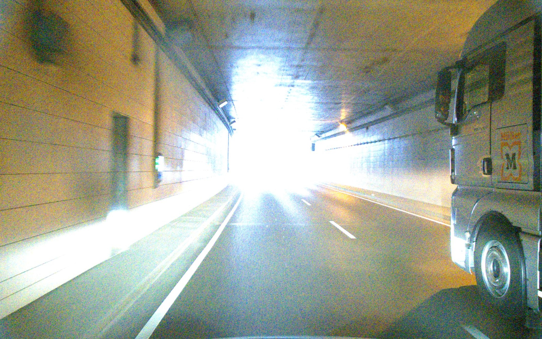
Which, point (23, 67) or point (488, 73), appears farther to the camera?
point (488, 73)

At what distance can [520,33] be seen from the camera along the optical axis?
4566 millimetres

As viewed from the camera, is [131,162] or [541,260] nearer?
[541,260]

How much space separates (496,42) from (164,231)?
717cm

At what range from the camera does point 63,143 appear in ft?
17.0

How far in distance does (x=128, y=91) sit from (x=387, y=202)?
14.7 m

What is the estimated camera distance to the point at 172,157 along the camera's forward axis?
11.5 metres

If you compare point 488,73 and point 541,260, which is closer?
point 541,260

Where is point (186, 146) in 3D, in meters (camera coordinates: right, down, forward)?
(-2.64, -0.58, 13.55)

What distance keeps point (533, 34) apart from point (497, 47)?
0.65 m

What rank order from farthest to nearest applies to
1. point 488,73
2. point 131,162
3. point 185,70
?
point 185,70
point 131,162
point 488,73

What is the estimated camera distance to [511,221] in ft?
15.2

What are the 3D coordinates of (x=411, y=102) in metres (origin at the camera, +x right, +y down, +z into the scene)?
(6.08, -2.77, 20.44)

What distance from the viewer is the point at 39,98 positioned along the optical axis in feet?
15.2

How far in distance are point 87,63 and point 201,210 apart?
9.49m

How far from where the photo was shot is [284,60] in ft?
46.6

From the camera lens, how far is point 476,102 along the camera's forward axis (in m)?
5.96

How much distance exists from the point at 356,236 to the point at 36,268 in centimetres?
707

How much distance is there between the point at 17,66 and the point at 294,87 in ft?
50.6

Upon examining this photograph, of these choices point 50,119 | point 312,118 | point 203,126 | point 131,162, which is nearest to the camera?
point 50,119

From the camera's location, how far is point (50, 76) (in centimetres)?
483

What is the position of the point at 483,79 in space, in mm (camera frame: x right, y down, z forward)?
(2592, -1039, 5675)

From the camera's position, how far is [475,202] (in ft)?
18.0
